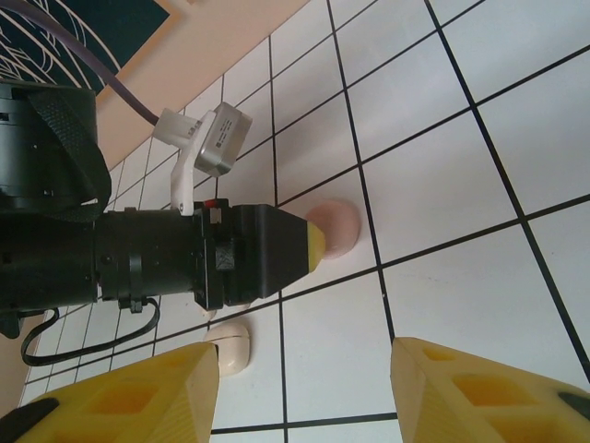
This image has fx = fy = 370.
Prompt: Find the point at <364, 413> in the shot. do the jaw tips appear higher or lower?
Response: higher

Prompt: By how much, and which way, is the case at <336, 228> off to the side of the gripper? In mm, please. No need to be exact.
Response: 30 right

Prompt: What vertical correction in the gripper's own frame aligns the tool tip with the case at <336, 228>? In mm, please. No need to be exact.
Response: 61 down

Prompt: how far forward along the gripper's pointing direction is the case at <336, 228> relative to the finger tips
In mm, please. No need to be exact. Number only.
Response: 195

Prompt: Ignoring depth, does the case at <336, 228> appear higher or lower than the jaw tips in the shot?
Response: higher

